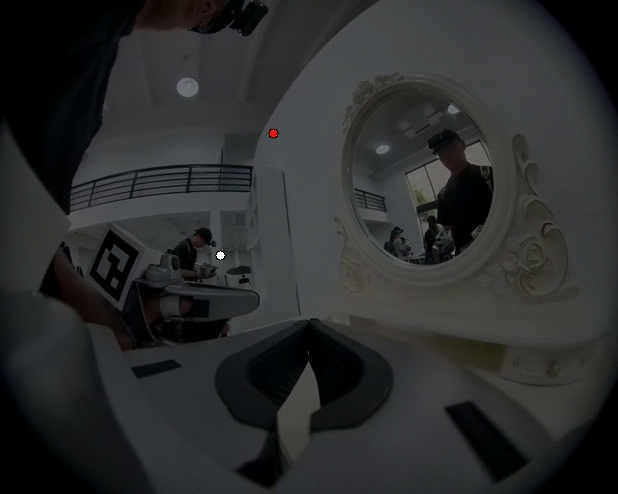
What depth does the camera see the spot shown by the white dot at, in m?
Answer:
about 2.68 metres
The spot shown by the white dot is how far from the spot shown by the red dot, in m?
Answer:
about 2.40 metres
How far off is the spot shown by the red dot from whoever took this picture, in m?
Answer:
about 1.58 metres
